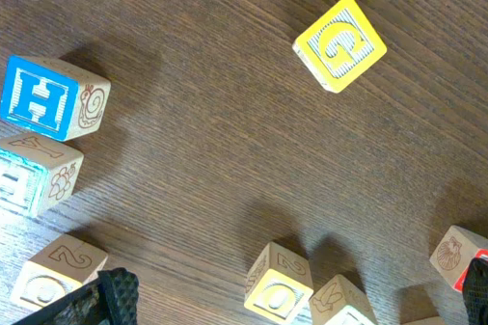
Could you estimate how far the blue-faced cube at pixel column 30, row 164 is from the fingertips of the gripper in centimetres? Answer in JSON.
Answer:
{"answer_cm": 14.1}
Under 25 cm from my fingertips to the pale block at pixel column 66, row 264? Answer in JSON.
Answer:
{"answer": true}
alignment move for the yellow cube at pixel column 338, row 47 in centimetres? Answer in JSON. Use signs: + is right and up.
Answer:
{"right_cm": 2.2, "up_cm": 6.1}
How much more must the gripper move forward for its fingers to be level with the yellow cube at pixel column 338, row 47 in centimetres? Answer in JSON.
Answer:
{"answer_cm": 7.9}
